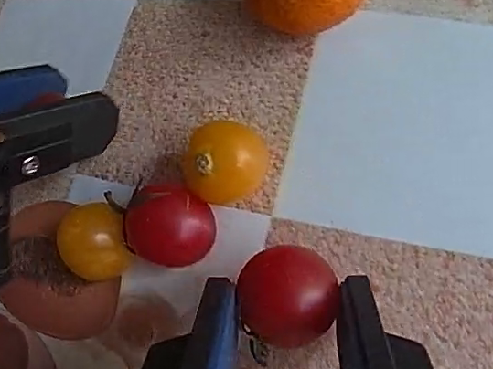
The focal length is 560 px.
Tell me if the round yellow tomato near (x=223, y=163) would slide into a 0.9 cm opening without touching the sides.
No.

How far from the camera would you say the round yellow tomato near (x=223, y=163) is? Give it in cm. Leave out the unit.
13

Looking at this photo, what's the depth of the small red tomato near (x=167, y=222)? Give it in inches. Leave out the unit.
5

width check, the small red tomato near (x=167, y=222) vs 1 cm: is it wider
Yes.

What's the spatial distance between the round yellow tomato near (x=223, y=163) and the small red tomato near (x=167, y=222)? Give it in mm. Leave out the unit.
20

